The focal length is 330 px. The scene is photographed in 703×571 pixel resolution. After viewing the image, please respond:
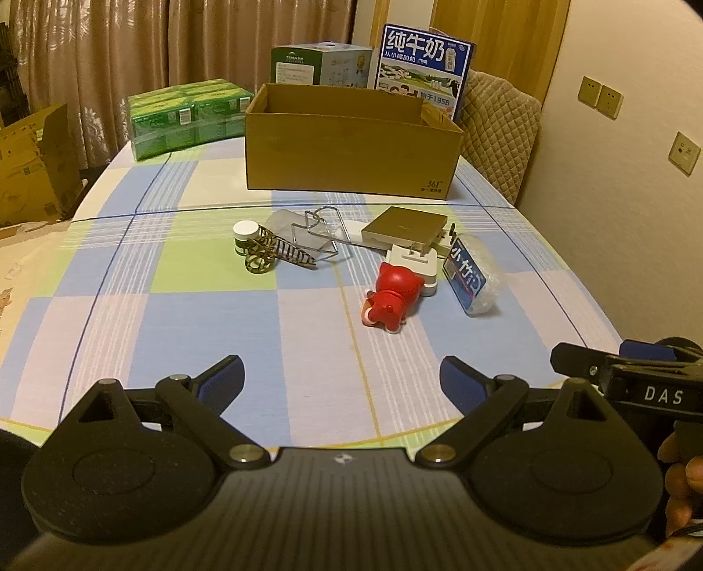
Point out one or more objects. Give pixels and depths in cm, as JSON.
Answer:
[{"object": "small white-capped jar", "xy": [244, 237], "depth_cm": 36.2}, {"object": "open cardboard box", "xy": [351, 153], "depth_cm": 45.8}, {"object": "white charger", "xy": [415, 268], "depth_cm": 35.6}, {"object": "brass model", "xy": [273, 254], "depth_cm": 37.7}, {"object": "blue label", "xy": [470, 274], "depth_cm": 34.0}, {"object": "bench", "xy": [175, 333], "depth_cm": 28.7}]

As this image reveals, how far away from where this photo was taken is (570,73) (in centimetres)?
71.5

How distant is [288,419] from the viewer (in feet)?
0.806

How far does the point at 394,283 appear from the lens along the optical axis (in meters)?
0.323

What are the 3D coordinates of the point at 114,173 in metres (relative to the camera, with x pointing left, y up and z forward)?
(0.441, 0.204, 0.497)

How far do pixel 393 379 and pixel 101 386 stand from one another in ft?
0.813

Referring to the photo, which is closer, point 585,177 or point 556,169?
point 585,177

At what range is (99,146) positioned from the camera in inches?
51.72

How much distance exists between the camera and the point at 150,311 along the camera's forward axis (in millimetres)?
300

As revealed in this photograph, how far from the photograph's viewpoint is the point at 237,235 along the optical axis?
0.361 metres

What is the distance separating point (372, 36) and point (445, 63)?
0.564m

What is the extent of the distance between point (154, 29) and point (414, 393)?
5.686 ft

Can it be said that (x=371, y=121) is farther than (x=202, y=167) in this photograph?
No

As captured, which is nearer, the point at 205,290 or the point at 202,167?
the point at 205,290

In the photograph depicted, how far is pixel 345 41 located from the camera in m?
1.280

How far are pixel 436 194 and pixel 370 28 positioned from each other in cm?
100.2

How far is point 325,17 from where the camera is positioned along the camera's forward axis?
3.980ft

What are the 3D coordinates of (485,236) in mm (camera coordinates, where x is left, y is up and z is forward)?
(-222, 68, 476)
